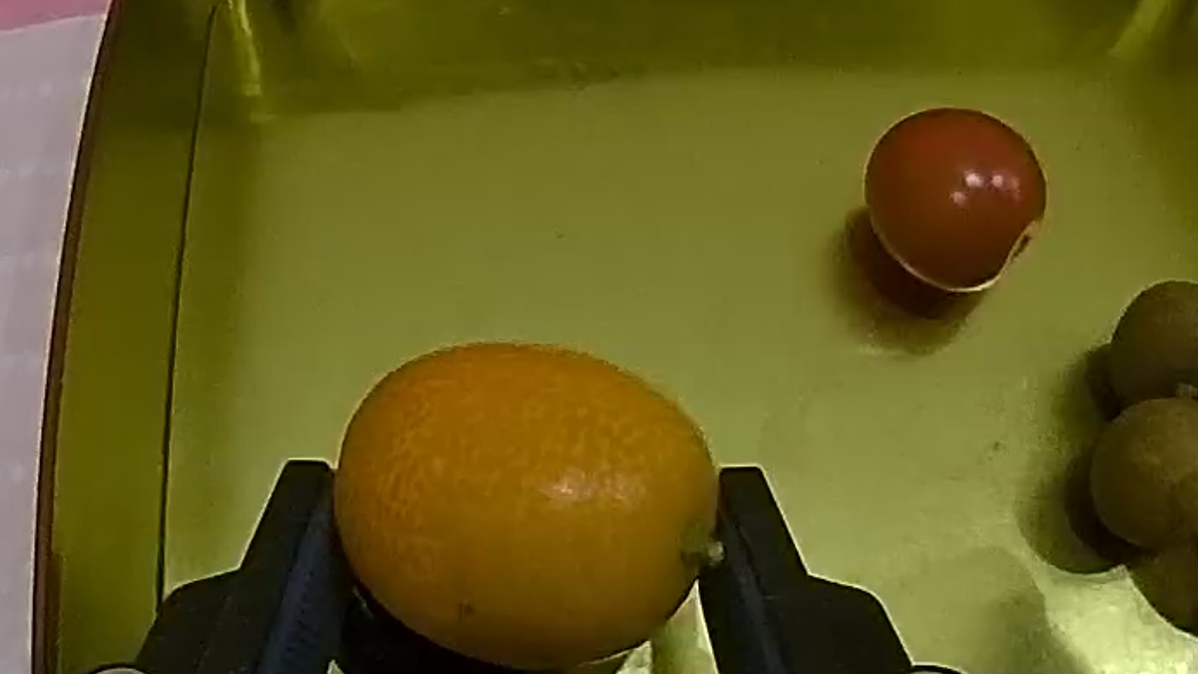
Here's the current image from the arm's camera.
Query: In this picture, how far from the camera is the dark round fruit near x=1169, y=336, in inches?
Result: About 5.8 inches
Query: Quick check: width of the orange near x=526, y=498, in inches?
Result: About 1.5 inches
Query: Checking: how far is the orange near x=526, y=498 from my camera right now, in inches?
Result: About 3.8 inches
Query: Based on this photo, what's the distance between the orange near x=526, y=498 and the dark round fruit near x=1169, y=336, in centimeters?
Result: About 11.6 centimeters
